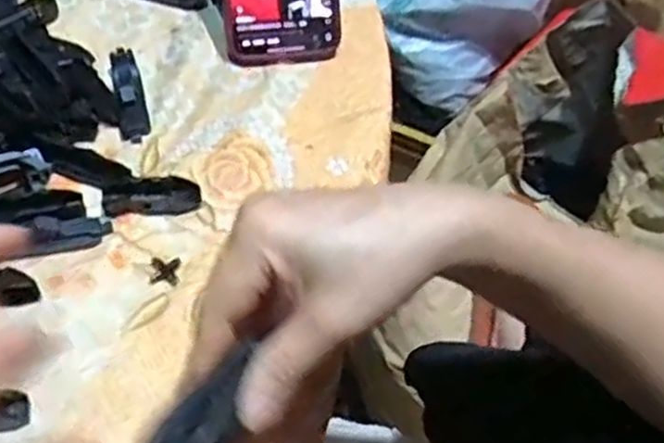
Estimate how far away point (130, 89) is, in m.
0.46
